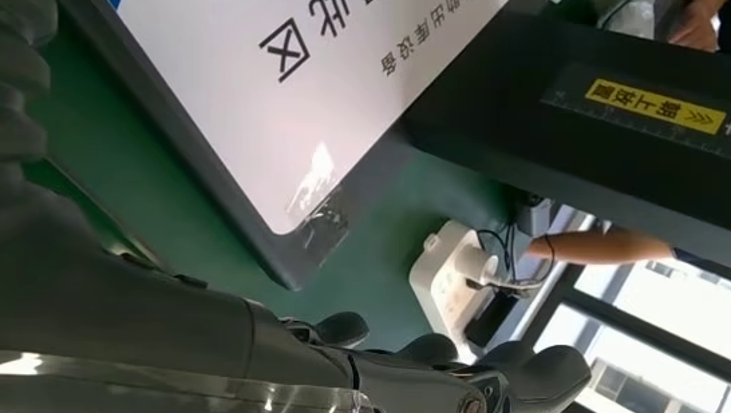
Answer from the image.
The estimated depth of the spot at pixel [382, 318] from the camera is 587 millimeters.
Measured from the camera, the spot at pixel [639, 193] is 344 millimeters away.
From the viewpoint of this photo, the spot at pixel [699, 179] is 334 millimeters away.
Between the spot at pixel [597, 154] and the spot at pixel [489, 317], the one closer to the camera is the spot at pixel [597, 154].
